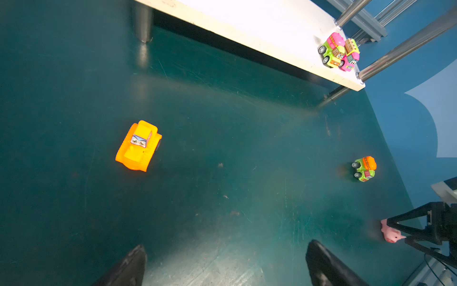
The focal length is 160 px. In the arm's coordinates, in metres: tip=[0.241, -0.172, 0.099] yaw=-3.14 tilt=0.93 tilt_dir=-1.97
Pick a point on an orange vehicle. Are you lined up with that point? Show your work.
Orange vehicle: at (141, 141)
Where the gripper would land if lowered straight down: (183, 239)
Error right in the picture ≈ -0.054 m
Error up in the picture ≈ 0.080 m
Picture right, in the arm's axes = (cos(yaw), sin(yaw)) = (cos(-3.14), sin(-3.14)) = (-1.000, -0.002)
Picture up, in the arm's axes = (-sin(yaw), cos(yaw)) = (0.002, -1.000)
Move = error right * picture right + error up * picture up = -0.054 * (-1.000, -0.002) + 0.080 * (0.002, -1.000) = (0.054, -0.080) m
Goal = tip + move = (0.241, -0.172) + (0.054, -0.080) = (0.295, -0.252) m
Length of the move = sqrt(0.054^2 + (-0.080)^2) = 0.097 m
Lined up (within 0.02 m)? 0.097 >= 0.02, so no
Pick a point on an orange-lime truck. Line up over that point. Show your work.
Orange-lime truck: at (364, 165)
Where the gripper would land if lowered straight down: (183, 239)
Error right in the picture ≈ 0.388 m
Error up in the picture ≈ 0.125 m
Picture right, in the arm's axes = (cos(yaw), sin(yaw)) = (cos(-3.14), sin(-3.14)) = (-1.000, -0.002)
Picture up, in the arm's axes = (-sin(yaw), cos(yaw)) = (0.002, -1.000)
Move = error right * picture right + error up * picture up = 0.388 * (-1.000, -0.002) + 0.125 * (0.002, -1.000) = (-0.388, -0.126) m
Goal = tip + move = (0.241, -0.172) + (-0.388, -0.126) = (-0.147, -0.298) m
Length of the move = sqrt((-0.388)^2 + (-0.126)^2) = 0.408 m
Lined up already (within 0.02 m)? 0.408 >= 0.02, so no
